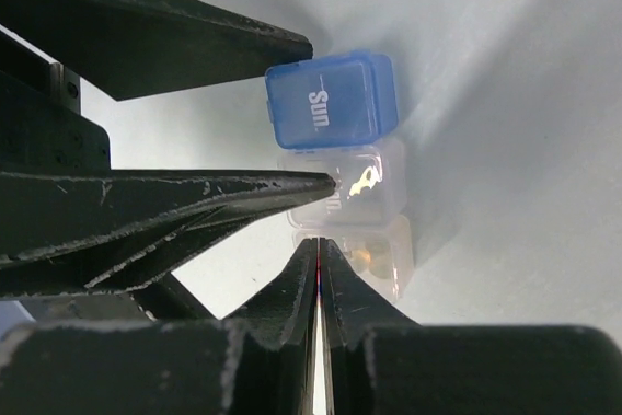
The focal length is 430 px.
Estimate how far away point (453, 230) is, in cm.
15.0
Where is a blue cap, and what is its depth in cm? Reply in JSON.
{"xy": [334, 100], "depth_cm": 13.0}
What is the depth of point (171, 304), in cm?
25.3
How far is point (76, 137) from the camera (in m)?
0.140
